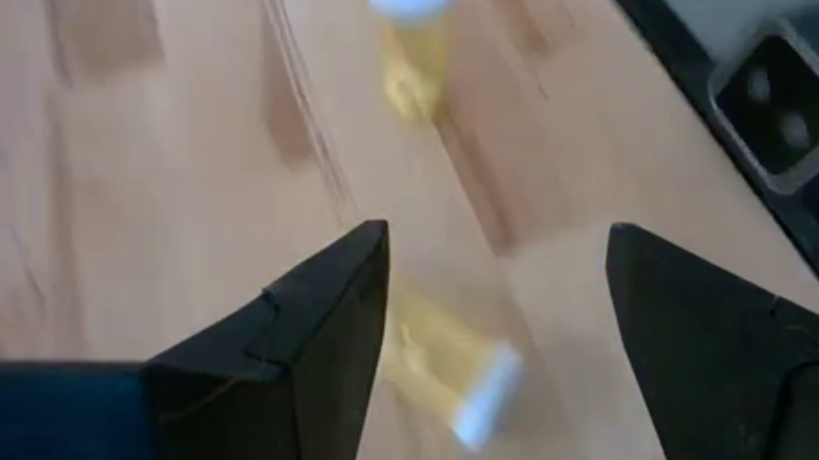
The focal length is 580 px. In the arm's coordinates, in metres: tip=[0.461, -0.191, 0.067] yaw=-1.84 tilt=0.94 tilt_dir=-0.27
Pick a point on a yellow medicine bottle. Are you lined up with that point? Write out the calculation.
Yellow medicine bottle: at (439, 357)
Spot straight below the gripper: (491, 352)
Gap right in the image ≈ -0.016 m
Gap up in the image ≈ 0.000 m
Image right, in the arm's axes = (cos(yaw), sin(yaw)) = (cos(-1.84), sin(-1.84)) = (-0.266, -0.964)
Image up, in the arm's axes = (-sin(yaw), cos(yaw)) = (0.964, -0.266)
Move = gap right · image right + gap up · image up = -0.016 · (-0.266, -0.964) + 0.000 · (0.964, -0.266) = (0.004, 0.015) m
Target = tip + move = (0.461, -0.191) + (0.004, 0.015) = (0.465, -0.176) m
Distance to move = √(0.004² + 0.015²) = 0.016 m
Lined up (within 0.02 m)? 0.016 < 0.02, so yes
